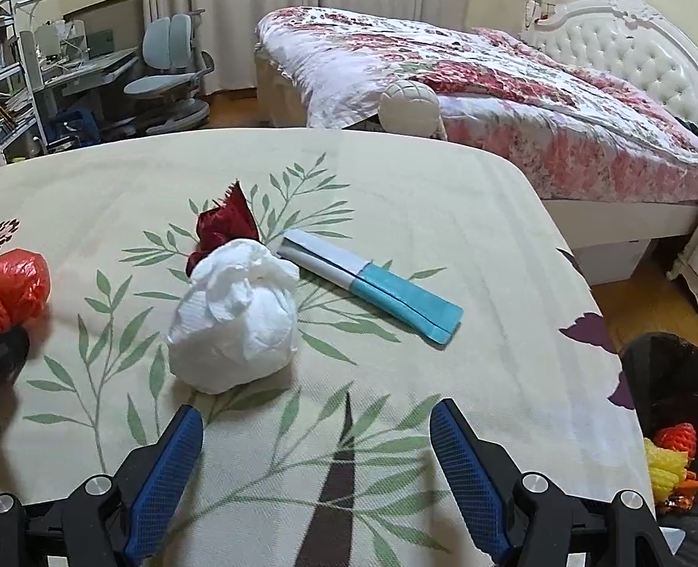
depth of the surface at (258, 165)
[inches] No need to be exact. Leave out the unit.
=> 10
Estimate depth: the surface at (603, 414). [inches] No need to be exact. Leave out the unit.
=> 5
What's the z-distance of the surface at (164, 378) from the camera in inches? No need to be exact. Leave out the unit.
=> 5
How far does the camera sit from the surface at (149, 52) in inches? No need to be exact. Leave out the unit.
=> 71
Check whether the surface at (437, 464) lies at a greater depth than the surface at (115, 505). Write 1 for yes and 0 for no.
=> 1
